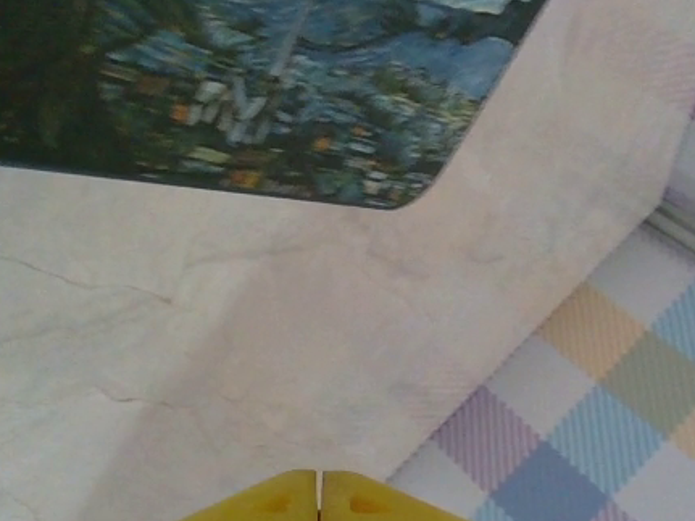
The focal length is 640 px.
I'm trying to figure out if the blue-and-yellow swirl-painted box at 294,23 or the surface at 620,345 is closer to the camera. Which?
blue-and-yellow swirl-painted box at 294,23
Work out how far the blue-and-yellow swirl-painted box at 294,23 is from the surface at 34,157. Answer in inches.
1.8
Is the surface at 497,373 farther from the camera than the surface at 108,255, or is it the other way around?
surface at 497,373
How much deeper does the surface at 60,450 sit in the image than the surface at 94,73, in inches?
6.7
